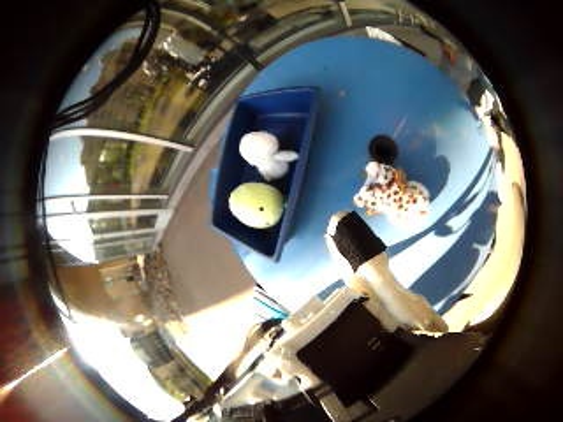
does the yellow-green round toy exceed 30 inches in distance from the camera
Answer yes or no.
no

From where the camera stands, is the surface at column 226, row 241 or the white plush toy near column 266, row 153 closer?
The white plush toy near column 266, row 153 is closest.

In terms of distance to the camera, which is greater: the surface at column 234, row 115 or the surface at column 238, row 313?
The more distant is the surface at column 238, row 313.

